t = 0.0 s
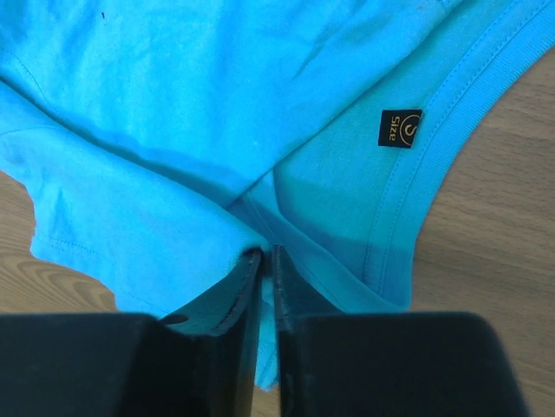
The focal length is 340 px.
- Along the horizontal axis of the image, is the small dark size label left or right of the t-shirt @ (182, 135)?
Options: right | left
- right
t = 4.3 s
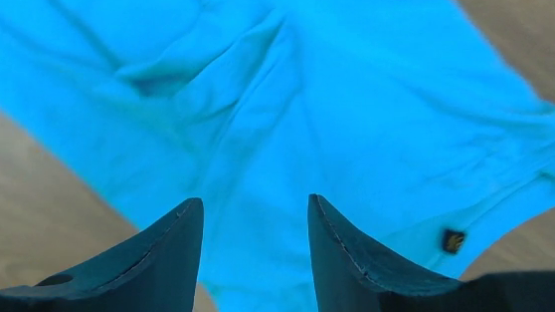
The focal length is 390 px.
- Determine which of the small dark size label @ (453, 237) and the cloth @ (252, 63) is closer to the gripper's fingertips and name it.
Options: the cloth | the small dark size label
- the cloth
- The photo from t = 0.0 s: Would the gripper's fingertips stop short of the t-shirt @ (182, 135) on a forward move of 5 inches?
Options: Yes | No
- No
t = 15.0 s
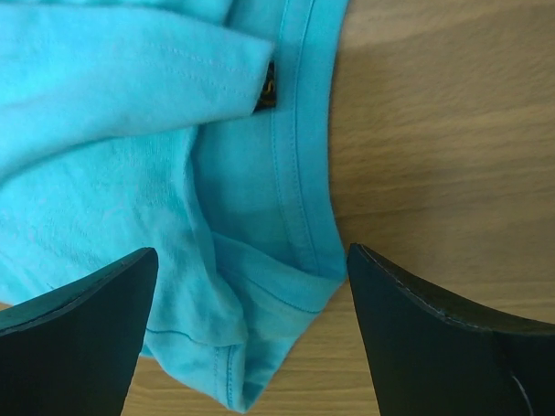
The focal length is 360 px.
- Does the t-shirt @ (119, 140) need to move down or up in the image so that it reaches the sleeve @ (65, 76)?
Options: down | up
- up
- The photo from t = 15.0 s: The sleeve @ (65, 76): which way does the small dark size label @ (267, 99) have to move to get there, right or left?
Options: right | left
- left
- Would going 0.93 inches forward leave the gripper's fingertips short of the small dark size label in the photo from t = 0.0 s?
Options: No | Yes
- Yes
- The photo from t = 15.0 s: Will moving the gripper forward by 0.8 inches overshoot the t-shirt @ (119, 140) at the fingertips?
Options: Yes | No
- No
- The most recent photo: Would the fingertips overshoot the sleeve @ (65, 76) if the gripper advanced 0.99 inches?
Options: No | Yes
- No
